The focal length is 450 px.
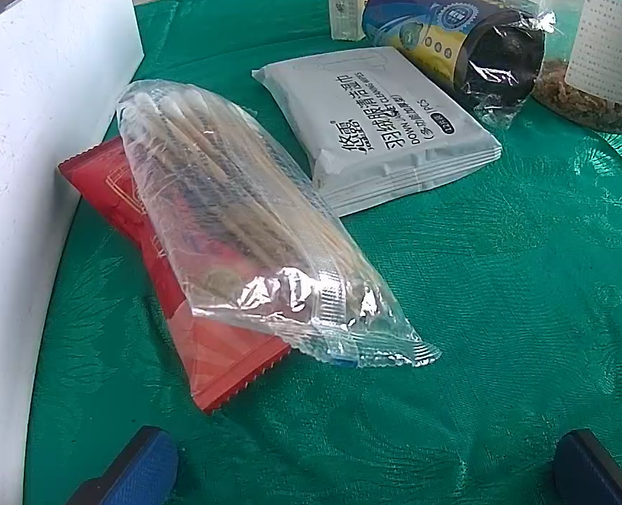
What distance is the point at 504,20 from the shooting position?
185 mm

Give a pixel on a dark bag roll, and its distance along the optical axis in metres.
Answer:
[459,37], 0.191 metres

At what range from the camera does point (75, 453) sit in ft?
0.362

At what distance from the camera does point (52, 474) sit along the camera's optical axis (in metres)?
0.106

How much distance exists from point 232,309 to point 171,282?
0.094ft

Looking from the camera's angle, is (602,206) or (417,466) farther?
(602,206)

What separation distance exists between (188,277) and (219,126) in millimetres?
66

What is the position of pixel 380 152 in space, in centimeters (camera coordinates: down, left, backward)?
(-3.9, -2.6, -16.8)

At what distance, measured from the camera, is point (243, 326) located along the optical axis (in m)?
0.108

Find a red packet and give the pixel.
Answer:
(167,274)

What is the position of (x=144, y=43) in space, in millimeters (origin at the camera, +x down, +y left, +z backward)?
(-188, 152, -351)

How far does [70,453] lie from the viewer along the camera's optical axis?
0.362ft

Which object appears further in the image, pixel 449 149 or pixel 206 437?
pixel 449 149

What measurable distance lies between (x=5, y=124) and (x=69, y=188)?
60mm

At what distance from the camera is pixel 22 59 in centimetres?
13.8

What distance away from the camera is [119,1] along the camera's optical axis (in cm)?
26.1

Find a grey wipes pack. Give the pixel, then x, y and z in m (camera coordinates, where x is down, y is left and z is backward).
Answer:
(380, 124), at (-0.054, -0.028, -0.179)

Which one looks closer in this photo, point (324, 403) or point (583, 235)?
point (324, 403)

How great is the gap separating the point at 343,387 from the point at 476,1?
20.2cm

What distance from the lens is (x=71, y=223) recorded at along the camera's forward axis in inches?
7.24
